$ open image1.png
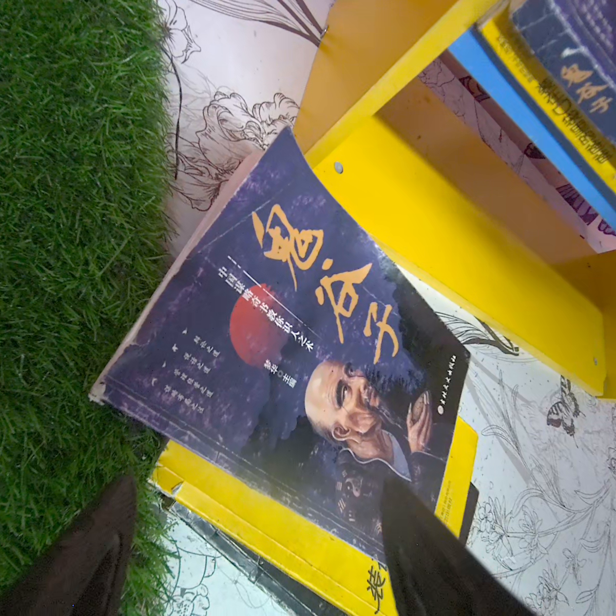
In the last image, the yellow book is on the right.
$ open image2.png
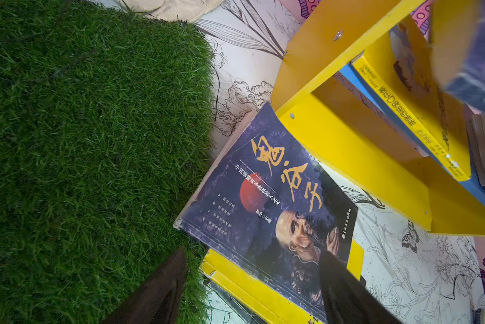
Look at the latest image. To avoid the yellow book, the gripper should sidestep left.
